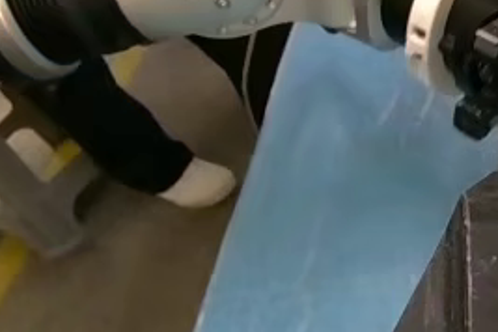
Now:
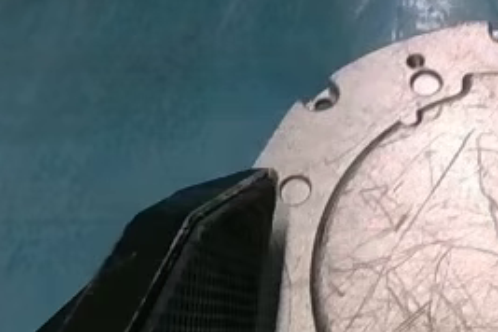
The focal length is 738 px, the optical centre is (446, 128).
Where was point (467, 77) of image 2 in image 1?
out of view
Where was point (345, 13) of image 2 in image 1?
hidden
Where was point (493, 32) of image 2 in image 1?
out of view
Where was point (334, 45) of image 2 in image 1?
out of view
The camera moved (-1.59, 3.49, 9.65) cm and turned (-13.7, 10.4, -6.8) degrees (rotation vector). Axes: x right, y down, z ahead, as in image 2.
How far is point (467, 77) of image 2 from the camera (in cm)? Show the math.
Match in image 1: out of view, so can't triangulate
Depth: about 10.9 cm
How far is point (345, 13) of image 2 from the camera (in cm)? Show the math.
Match in image 1: hidden, so can't triangulate
Depth: about 19.5 cm
